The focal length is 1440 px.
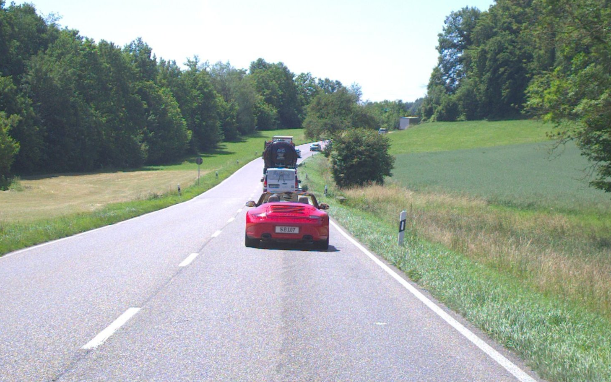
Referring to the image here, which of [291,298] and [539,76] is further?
[539,76]

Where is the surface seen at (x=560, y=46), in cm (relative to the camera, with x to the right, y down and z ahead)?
(1001, -563, 5637)

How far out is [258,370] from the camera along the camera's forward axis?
11.6 metres

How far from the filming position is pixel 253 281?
70.4ft

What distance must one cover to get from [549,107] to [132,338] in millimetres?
49964

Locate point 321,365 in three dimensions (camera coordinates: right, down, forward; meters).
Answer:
(0.13, 1.42, 11.77)

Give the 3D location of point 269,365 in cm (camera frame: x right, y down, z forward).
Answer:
(-30, 143, 1188)

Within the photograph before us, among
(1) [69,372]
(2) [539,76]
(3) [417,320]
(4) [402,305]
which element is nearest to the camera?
(1) [69,372]

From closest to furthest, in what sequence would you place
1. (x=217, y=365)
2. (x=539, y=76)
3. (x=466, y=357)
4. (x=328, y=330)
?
(x=217, y=365) < (x=466, y=357) < (x=328, y=330) < (x=539, y=76)

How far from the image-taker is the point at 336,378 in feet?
36.3

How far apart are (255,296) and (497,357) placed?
6.41m

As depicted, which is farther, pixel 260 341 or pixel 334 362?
pixel 260 341

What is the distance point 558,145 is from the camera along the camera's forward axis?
64.6 meters

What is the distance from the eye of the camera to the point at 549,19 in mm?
62016

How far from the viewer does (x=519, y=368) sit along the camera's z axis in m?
12.2

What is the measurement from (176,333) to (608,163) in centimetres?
5255

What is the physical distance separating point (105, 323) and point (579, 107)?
47.1 meters

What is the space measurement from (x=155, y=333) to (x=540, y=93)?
1936 inches

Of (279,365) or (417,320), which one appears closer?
(279,365)

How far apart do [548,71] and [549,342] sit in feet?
176

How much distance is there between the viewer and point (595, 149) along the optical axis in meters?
66.3

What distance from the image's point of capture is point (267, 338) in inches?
550

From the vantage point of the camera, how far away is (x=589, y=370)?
35.7ft
